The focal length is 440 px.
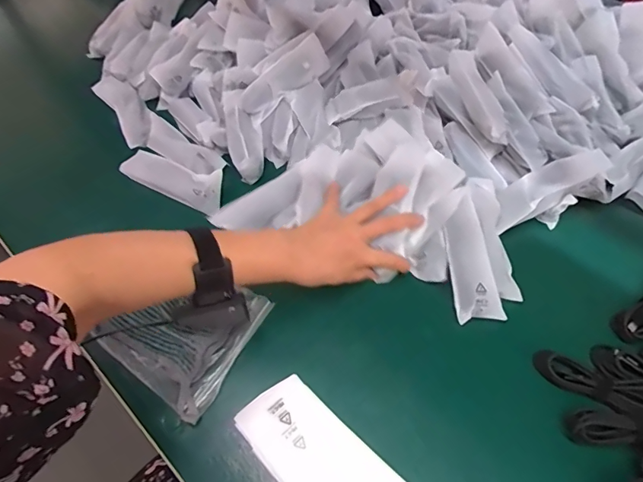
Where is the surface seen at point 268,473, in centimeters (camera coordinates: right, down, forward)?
(-5.0, 21.9, 41.0)

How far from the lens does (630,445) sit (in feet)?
1.294

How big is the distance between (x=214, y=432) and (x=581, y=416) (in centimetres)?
34.8

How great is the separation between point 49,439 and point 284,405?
0.204 m

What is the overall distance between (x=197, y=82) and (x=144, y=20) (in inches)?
9.34

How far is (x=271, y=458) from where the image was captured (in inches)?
16.30

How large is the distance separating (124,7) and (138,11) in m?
0.034

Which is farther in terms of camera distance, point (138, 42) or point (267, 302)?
point (138, 42)

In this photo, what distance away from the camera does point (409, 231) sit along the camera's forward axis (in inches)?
19.45

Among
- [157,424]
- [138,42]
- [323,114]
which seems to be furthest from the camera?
[138,42]

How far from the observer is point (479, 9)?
65.3 cm

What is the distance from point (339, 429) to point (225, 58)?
1.902 feet

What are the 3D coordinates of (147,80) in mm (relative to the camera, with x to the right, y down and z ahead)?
(-277, -255, 692)

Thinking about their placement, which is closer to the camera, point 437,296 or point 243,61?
point 437,296

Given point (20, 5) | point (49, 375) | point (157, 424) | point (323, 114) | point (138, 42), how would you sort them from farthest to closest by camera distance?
point (20, 5) → point (138, 42) → point (323, 114) → point (157, 424) → point (49, 375)

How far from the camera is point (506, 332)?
468 millimetres

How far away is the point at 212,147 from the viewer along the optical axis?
63.5cm

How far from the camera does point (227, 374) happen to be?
0.461 m

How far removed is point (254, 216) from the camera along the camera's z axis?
0.547 m

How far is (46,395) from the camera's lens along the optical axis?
27.2 cm

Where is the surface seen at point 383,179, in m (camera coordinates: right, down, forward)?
(0.075, -0.075, 0.530)

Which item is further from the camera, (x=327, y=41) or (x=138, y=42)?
(x=138, y=42)
